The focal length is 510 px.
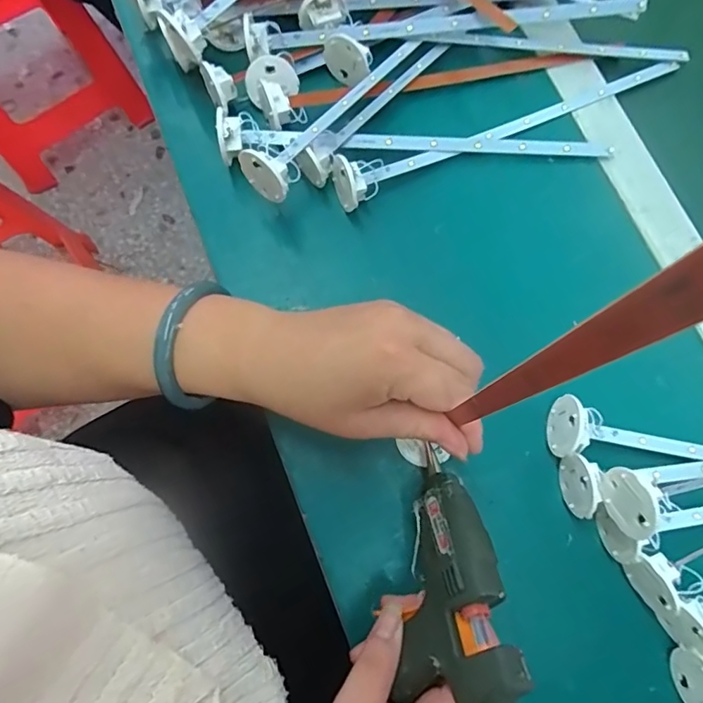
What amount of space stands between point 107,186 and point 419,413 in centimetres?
117.2

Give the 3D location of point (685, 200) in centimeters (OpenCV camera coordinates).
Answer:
(24.8, -11.3, 38.1)

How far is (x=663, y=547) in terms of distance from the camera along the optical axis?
305 millimetres

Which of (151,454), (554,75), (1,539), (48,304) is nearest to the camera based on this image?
(1,539)

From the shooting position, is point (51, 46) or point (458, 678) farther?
point (51, 46)

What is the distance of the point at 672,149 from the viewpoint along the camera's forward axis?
1.285ft

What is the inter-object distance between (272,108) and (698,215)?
32.2 cm

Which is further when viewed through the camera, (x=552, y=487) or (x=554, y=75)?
(x=554, y=75)

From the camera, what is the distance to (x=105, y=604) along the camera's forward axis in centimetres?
19.4

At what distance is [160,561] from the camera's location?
22.4 cm

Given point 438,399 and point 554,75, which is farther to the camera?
point 554,75

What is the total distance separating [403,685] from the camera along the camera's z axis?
10.25 inches

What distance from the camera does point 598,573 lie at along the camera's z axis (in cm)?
32.3

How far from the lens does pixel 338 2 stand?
0.390 metres

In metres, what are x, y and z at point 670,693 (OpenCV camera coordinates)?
(0.188, 0.202, 0.302)

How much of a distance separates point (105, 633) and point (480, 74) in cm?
43.3

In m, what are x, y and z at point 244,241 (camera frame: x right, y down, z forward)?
(-0.083, -0.085, 0.396)

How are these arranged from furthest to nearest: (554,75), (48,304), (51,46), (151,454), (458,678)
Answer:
(51,46)
(151,454)
(554,75)
(48,304)
(458,678)

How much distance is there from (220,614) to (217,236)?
0.265m

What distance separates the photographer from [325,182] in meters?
0.376

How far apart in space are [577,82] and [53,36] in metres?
1.398

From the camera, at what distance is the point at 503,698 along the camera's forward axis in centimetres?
22.3

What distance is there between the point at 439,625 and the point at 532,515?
4.50 inches
